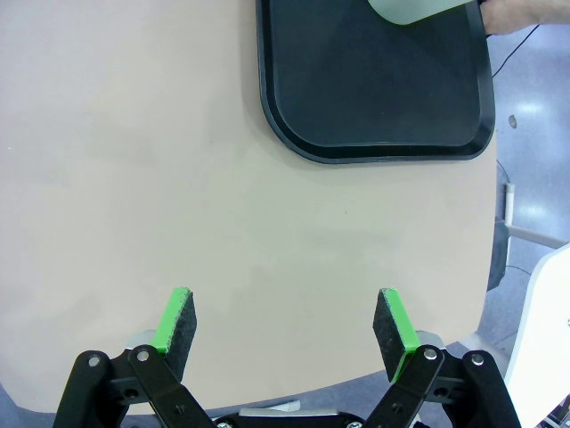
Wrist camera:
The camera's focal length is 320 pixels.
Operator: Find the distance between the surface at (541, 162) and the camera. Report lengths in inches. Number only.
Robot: 53.9
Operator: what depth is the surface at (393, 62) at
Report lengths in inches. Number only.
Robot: 10.7
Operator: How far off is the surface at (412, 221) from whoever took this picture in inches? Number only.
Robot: 12.3
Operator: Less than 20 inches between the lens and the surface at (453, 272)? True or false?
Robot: true
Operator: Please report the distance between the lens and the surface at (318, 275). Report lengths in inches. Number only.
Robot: 11.6
